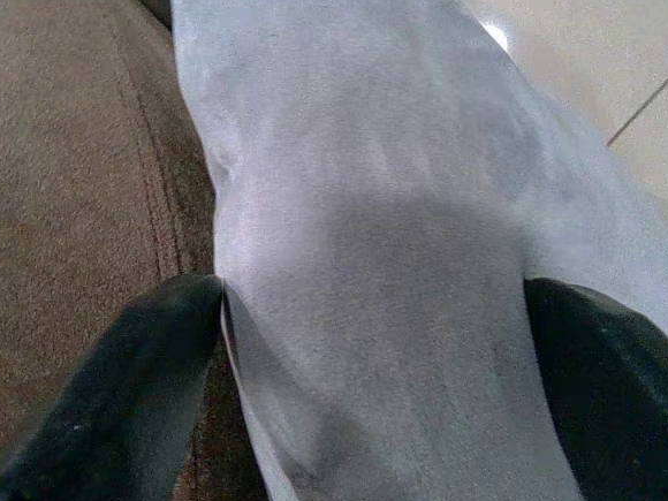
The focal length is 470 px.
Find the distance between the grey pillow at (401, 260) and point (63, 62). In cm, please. 15.2 cm
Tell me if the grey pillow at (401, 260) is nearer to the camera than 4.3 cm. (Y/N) N
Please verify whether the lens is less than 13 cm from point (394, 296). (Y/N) Y
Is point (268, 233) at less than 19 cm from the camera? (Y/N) Y
